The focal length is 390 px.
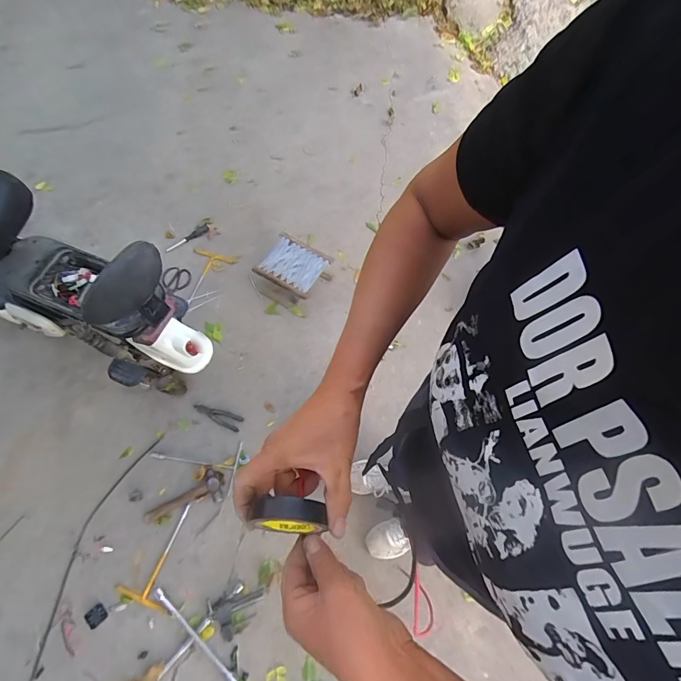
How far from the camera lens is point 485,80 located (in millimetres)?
2187

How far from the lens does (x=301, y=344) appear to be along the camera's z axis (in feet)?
4.94

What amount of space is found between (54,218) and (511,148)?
1.56 metres

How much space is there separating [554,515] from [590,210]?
15.2 centimetres

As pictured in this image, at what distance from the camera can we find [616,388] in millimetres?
162

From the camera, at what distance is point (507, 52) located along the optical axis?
2212 millimetres

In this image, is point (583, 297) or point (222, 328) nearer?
point (583, 297)

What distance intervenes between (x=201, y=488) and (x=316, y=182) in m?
1.37

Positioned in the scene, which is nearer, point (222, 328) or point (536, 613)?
point (536, 613)

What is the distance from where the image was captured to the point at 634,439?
0.16 m

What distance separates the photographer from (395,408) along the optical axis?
4.371ft

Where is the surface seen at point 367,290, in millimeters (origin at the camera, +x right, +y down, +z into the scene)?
(27, -50, 393)

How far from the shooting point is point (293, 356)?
1.48m

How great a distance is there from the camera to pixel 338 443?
12.83 inches

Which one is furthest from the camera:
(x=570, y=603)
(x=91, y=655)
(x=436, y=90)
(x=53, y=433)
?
(x=436, y=90)

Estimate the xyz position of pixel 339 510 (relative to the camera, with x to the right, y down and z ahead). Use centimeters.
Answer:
(-0.1, 13.2, 30.4)

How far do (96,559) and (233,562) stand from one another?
1.344 ft

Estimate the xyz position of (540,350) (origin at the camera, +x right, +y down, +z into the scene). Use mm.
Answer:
(105, 5, 203)

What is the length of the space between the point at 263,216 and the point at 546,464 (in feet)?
5.41

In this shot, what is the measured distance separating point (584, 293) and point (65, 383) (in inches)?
62.73

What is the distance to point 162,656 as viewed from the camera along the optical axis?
109.4 cm

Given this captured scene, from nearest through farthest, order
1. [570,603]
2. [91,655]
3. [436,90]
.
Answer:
[570,603] < [91,655] < [436,90]

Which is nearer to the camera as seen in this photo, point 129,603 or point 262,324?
point 129,603
